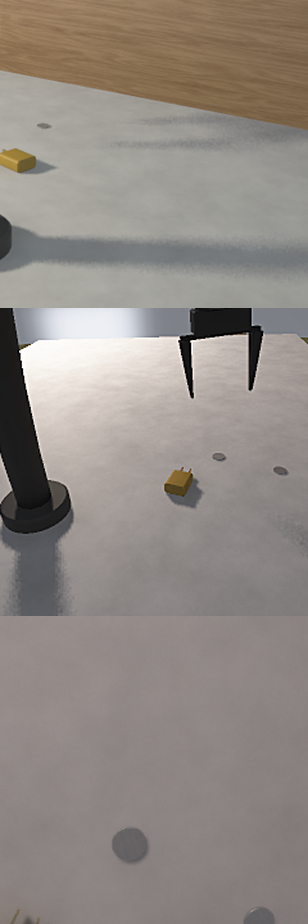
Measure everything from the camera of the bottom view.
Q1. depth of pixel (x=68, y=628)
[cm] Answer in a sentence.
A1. From the viewpoint of this photo, pixel (x=68, y=628) is 19.3 centimetres away.

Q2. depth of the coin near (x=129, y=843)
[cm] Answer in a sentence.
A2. From the viewpoint of this photo, the coin near (x=129, y=843) is 21.2 centimetres away.

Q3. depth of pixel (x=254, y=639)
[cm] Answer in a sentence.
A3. From the viewpoint of this photo, pixel (x=254, y=639) is 20.4 centimetres away.

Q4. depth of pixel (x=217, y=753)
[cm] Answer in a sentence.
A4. From the viewpoint of this photo, pixel (x=217, y=753) is 21.1 centimetres away.

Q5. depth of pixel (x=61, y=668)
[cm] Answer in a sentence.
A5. From the viewpoint of this photo, pixel (x=61, y=668) is 19.6 centimetres away.

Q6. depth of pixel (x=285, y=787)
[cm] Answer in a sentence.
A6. From the viewpoint of this photo, pixel (x=285, y=787) is 21.8 centimetres away.

